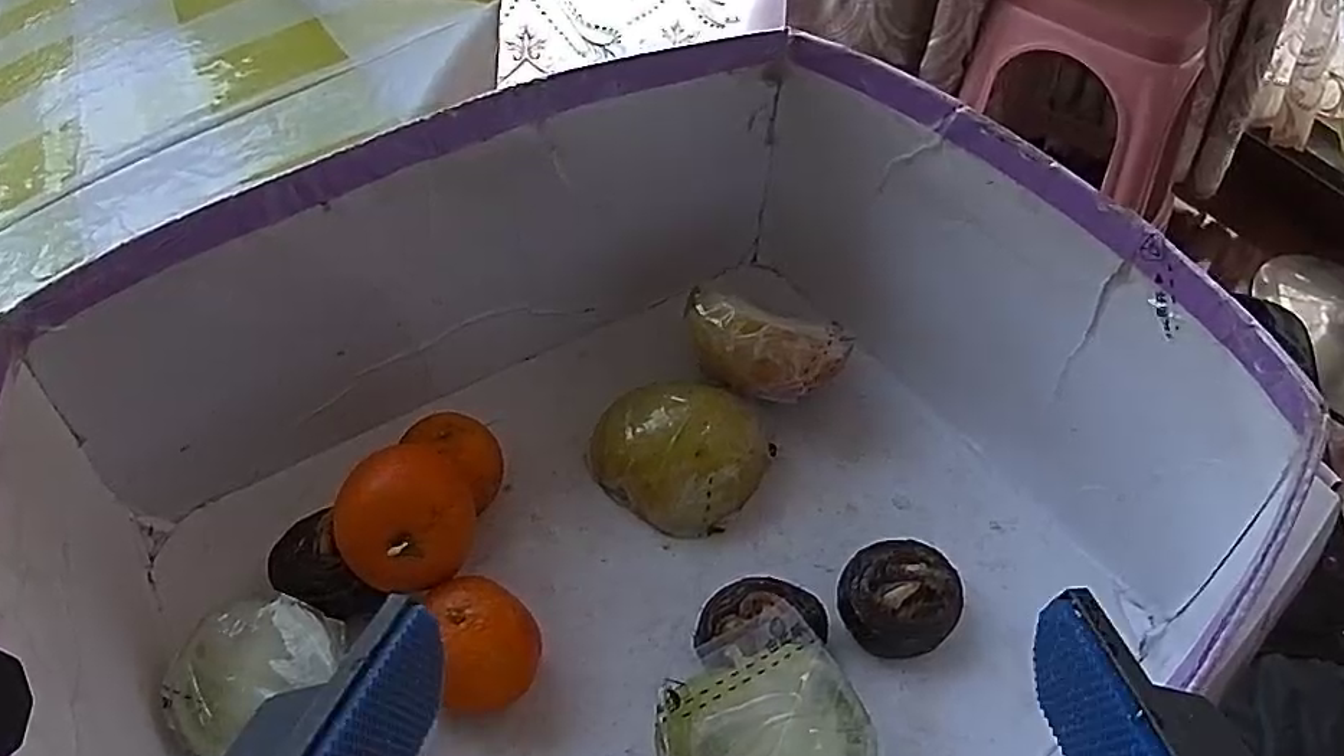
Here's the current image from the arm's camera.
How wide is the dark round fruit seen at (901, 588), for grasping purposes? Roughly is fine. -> 39 mm
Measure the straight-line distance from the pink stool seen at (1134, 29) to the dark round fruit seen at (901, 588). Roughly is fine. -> 958 mm
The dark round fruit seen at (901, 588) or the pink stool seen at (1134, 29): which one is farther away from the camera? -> the pink stool
